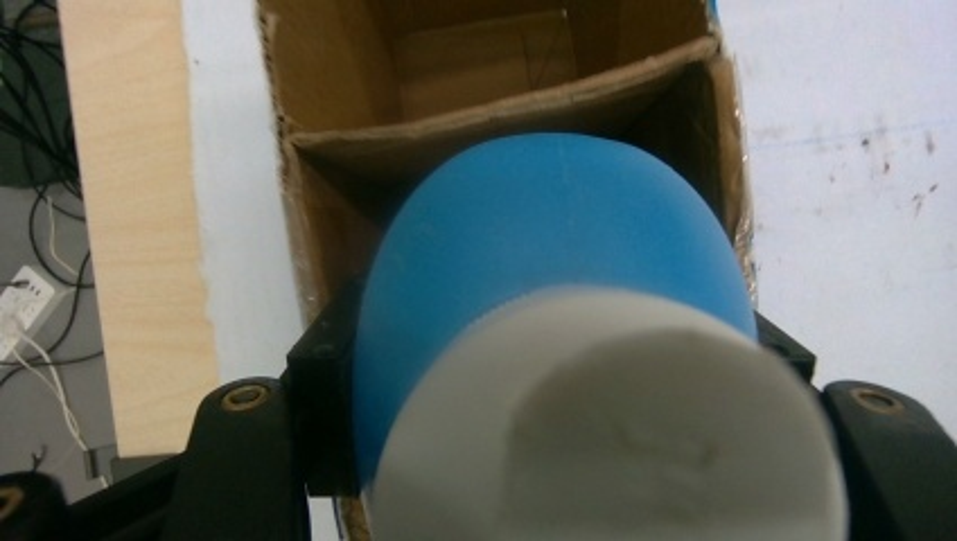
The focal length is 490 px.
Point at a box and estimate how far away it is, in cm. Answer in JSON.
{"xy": [409, 77], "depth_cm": 26.7}
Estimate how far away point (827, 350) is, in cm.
26.1
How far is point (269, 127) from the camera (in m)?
0.281
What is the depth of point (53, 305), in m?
1.018
